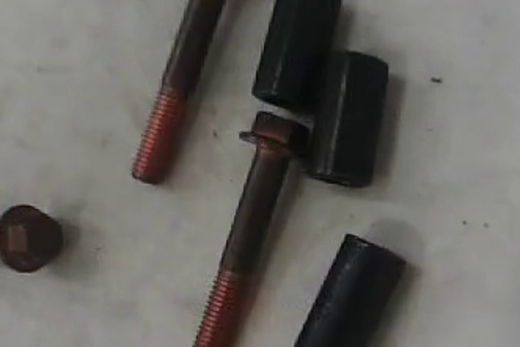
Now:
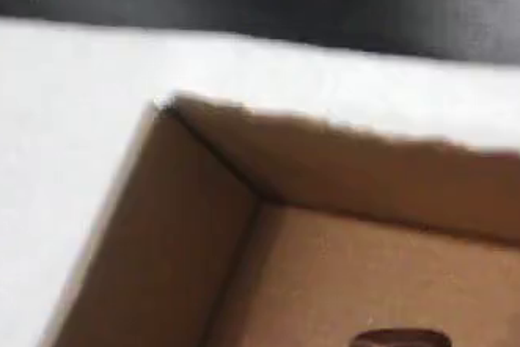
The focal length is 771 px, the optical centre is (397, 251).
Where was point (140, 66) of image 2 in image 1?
out of view
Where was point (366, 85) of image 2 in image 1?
out of view
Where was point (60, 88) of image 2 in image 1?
out of view
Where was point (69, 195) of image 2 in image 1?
out of view
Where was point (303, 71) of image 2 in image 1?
out of view
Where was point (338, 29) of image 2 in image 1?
out of view
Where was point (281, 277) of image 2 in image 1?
out of view
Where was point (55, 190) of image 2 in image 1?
out of view
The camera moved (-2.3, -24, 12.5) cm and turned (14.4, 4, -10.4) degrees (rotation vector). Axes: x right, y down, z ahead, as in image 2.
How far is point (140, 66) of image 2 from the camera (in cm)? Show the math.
In image 1: out of view, so can't triangulate
Depth ≈ 27.6 cm
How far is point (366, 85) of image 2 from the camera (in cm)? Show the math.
In image 1: out of view, so can't triangulate
Depth ≈ 24.7 cm
